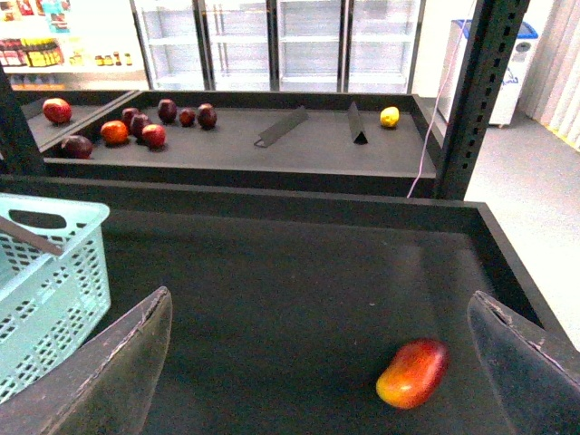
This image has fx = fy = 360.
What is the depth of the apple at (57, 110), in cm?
145.4
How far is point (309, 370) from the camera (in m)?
0.516
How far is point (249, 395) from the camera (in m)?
0.486
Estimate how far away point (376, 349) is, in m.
0.542
